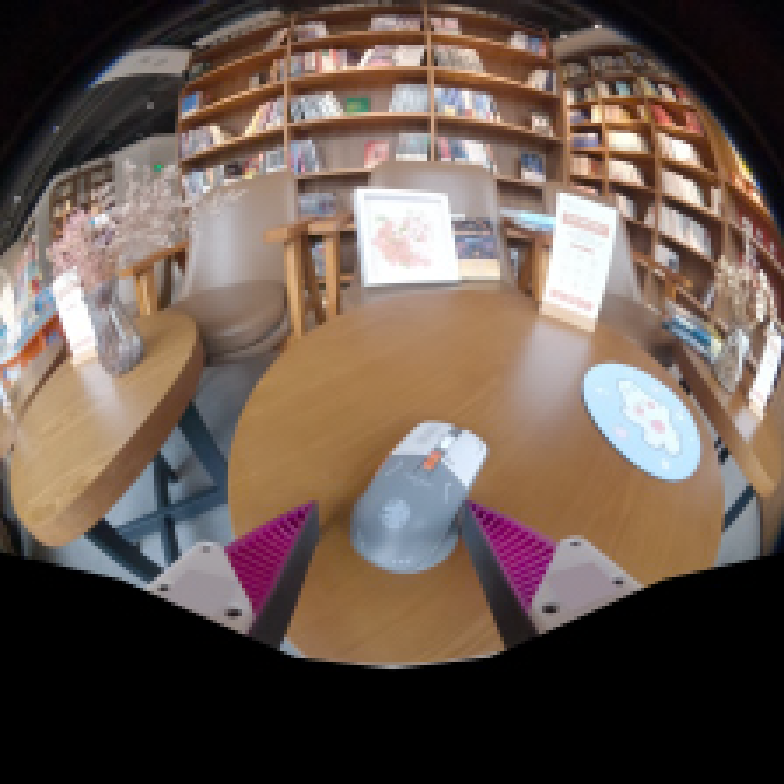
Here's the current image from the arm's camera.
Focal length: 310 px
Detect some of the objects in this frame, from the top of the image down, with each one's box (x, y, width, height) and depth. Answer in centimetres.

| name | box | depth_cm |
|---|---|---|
| book | [364, 140, 24, 28] | 153.5 |
| book | [522, 150, 24, 32] | 142.6 |
| brown leather chair | [315, 161, 203, 154] | 84.9 |
| brown leather chair | [122, 172, 200, 192] | 89.9 |
| brown leather chair | [542, 182, 148, 186] | 80.3 |
| white picture frame | [354, 189, 108, 98] | 78.7 |
| sign with wooden base | [539, 192, 81, 140] | 35.3 |
| book | [452, 217, 48, 63] | 85.9 |
| gray computer mouse | [350, 420, 136, 154] | 16.6 |

